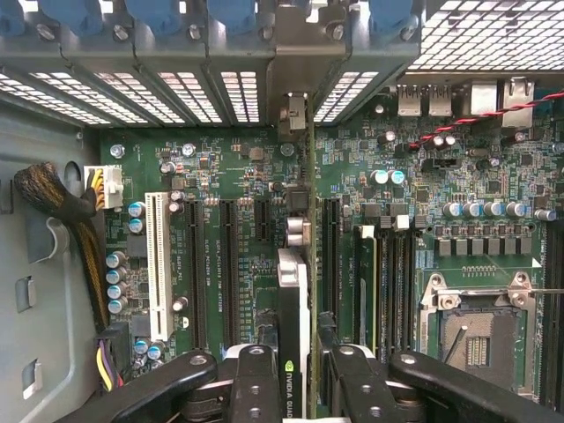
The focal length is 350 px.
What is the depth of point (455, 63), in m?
0.163
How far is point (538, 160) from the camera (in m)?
0.216
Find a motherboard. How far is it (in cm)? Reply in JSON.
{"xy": [429, 233], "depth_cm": 21.6}
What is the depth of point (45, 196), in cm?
13.9
